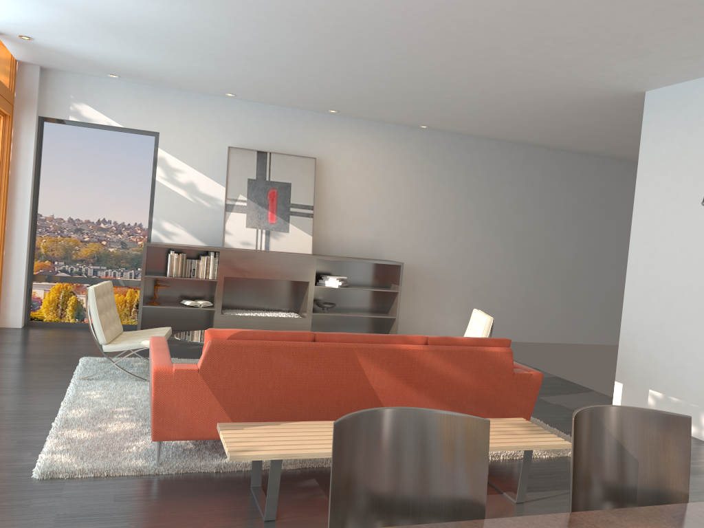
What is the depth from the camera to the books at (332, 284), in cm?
826.6
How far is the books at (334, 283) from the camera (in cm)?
826.4
